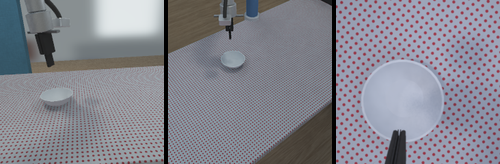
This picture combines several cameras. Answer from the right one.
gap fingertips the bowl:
13.3 centimetres
